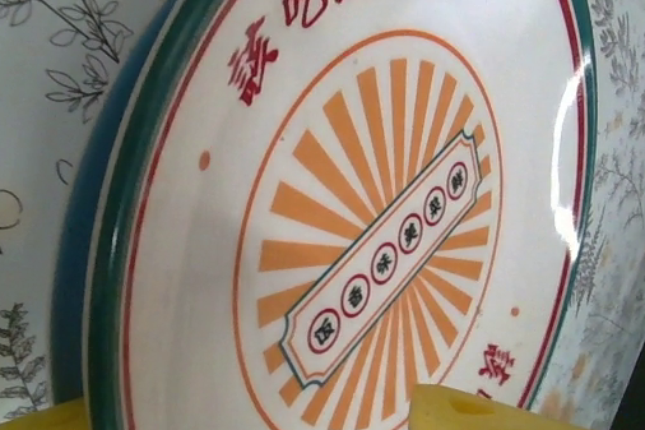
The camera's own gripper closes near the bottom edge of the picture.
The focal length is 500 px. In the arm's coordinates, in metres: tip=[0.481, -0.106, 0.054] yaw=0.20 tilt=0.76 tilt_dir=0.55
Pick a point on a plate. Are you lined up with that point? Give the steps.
Plate: at (343, 211)
Spot straight below the gripper: (219, 384)
Gap right in the image ≈ 0.040 m
Gap up in the image ≈ 0.032 m
Image right, in the arm's axes = (cos(yaw), sin(yaw)) = (cos(0.20), sin(0.20)) = (0.980, 0.199)
Image up, in the arm's axes = (-sin(yaw), cos(yaw)) = (-0.199, 0.980)
Move = gap right × image right + gap up × image up = 0.040 × (0.980, 0.199) + 0.032 × (-0.199, 0.980) = (0.033, 0.039) m
New position = tip + move = (0.481, -0.106) + (0.033, 0.039) = (0.514, -0.067) m
Distance to move = √(0.033² + 0.039²) = 0.051 m
Lined up (within 0.02 m)? 0.051 ≥ 0.02, so no
